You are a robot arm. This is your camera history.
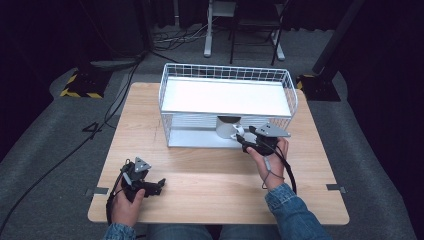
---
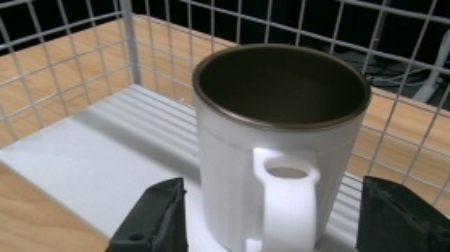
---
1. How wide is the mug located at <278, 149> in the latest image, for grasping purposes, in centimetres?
7.8
